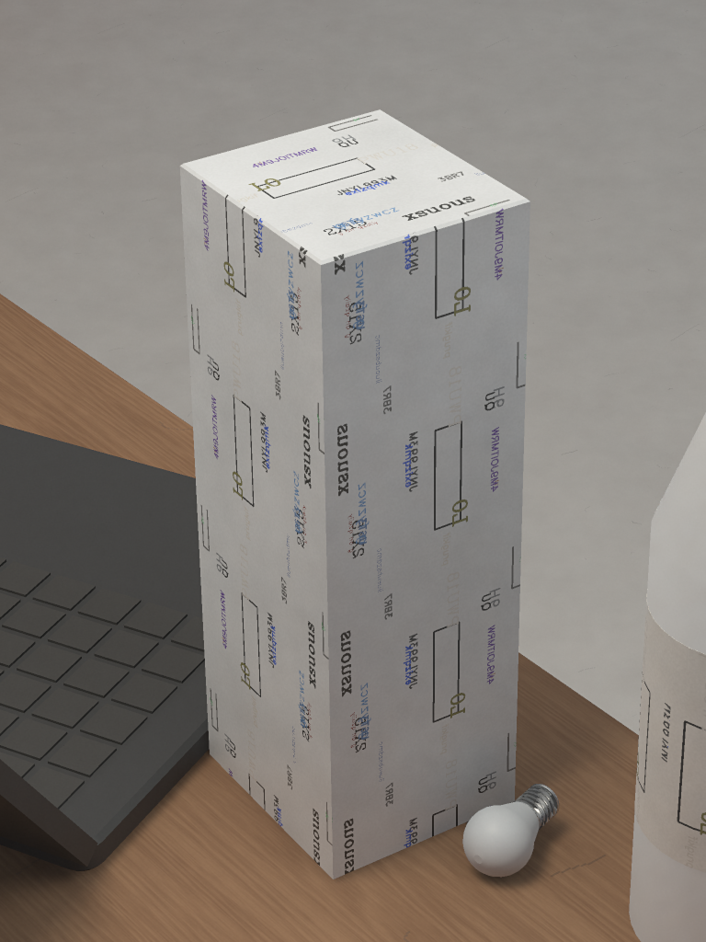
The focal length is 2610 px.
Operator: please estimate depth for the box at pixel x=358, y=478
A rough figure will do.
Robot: about 74 cm
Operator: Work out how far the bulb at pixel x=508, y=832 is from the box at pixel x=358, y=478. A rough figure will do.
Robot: about 13 cm
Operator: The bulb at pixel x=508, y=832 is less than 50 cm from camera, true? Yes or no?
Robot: no
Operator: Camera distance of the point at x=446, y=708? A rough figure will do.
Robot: about 80 cm
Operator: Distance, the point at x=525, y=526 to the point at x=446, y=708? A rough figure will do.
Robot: about 144 cm
